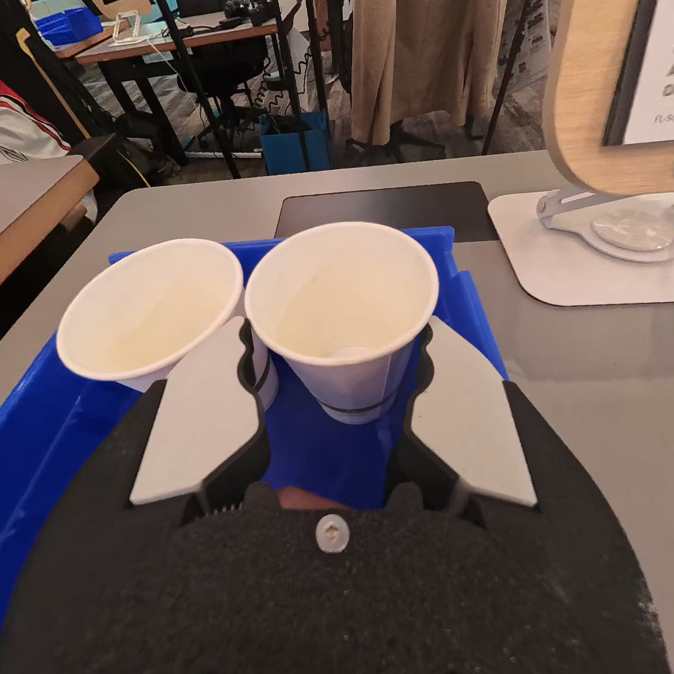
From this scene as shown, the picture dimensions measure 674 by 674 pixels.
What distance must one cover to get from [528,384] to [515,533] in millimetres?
190

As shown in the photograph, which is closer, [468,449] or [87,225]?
[468,449]

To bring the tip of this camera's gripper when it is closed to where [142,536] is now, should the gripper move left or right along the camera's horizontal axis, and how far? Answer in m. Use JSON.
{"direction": "left", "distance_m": 0.035}

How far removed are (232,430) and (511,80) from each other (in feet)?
7.915

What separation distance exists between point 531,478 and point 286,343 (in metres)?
0.108

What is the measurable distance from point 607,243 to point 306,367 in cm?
32.3

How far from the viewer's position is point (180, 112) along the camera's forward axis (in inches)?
114.24

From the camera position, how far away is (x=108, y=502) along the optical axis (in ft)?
0.187

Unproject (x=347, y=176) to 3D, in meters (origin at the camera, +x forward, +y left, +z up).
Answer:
(0.405, -0.015, 0.230)

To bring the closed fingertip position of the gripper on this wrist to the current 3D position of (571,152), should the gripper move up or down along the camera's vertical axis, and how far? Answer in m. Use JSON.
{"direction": "up", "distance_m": 0.079}

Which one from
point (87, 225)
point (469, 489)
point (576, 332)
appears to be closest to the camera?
point (469, 489)

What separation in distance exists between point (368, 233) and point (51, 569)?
15.1 centimetres

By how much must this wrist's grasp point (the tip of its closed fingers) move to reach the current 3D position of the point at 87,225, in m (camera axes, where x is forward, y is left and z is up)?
(0.373, 0.454, 0.193)

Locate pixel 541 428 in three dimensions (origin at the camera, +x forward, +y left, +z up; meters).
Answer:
(0.072, -0.052, -0.023)

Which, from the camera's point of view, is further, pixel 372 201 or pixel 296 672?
pixel 372 201

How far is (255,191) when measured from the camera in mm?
408

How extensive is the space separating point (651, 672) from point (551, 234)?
34.0 centimetres

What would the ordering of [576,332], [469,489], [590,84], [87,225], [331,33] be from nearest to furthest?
[469,489] < [590,84] < [576,332] < [87,225] < [331,33]

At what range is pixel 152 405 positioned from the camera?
0.258 feet

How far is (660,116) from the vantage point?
0.124 m

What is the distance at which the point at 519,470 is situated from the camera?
63 millimetres

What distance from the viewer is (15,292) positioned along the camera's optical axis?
35.9 centimetres

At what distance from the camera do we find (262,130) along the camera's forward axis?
1707 mm

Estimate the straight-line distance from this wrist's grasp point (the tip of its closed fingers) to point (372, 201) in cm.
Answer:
27.8

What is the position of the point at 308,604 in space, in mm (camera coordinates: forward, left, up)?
(41, 4, -39)

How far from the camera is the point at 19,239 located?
0.338m

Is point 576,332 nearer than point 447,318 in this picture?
No
